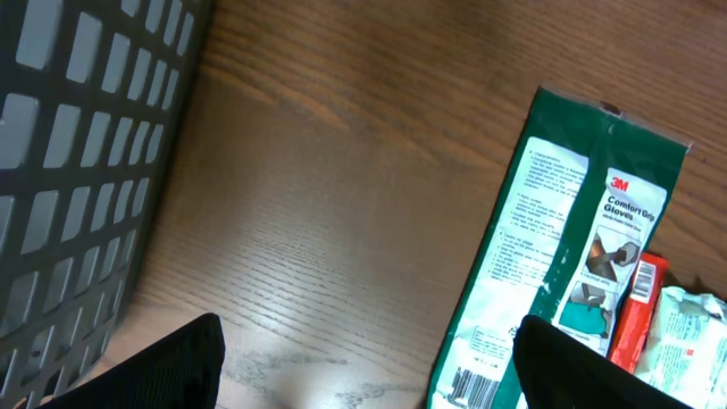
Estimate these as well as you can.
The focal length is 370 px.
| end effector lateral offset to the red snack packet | 227 millimeters right. |
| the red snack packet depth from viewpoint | 302 millimeters. |
